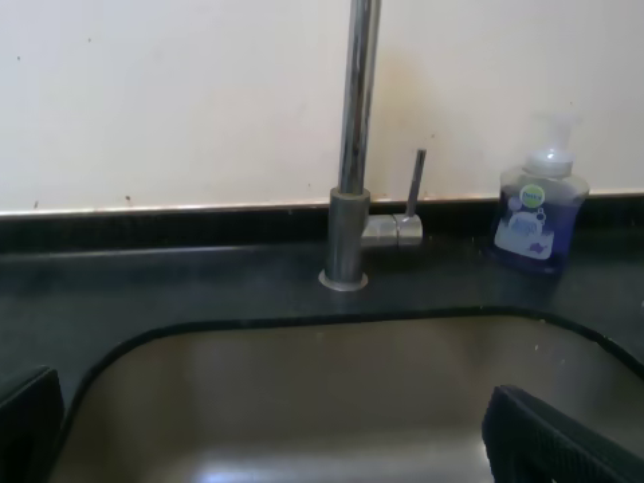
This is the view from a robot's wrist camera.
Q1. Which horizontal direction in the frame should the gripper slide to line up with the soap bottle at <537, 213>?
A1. Right.

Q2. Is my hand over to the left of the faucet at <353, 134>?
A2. Yes.

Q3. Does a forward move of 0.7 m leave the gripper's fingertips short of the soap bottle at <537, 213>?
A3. No.

